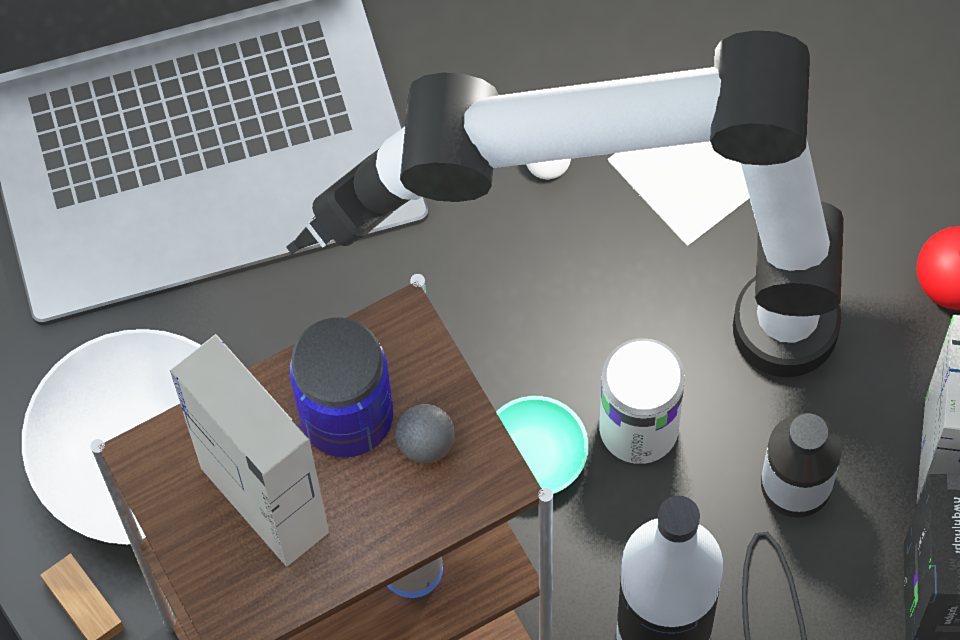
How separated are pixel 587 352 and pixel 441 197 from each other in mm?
337

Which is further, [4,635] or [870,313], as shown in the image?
[4,635]

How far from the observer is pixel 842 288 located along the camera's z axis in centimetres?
249.7

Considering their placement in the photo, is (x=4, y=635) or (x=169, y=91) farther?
(x=4, y=635)

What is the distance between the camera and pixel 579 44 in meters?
2.591

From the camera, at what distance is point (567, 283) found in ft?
8.216

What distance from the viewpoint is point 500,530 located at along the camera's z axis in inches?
86.15

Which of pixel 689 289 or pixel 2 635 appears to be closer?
pixel 689 289

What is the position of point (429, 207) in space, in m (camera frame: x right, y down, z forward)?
(-0.043, -0.097, 2.534)

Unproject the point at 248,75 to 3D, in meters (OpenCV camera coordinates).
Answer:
(-0.202, -0.213, 2.573)

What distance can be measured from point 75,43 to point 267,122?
7.19 inches

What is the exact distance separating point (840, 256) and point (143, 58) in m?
0.656

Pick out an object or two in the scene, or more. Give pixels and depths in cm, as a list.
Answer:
- bottle [670, 577]: 217.0 cm
- box [251, 449]: 180.0 cm

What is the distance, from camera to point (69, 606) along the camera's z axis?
238.3cm

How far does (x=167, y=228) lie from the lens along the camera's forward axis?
2518mm

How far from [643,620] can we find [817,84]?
1.880 feet

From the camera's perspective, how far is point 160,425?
2003 millimetres

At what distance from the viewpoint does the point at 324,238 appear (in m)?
2.282
